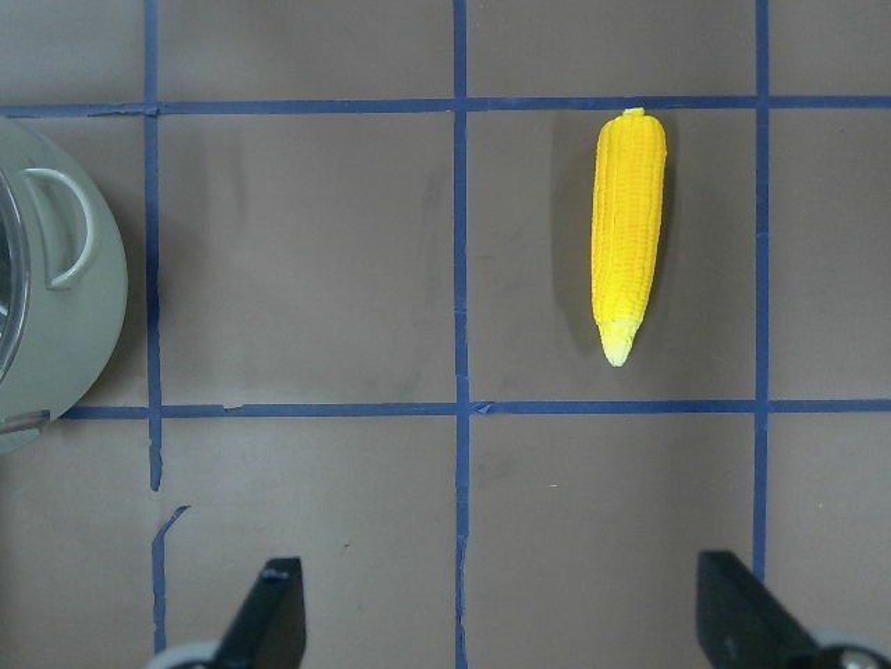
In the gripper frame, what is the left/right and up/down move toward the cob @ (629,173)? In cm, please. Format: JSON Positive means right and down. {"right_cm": 11.4, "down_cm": -14.2}
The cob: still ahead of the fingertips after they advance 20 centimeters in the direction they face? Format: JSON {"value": true}
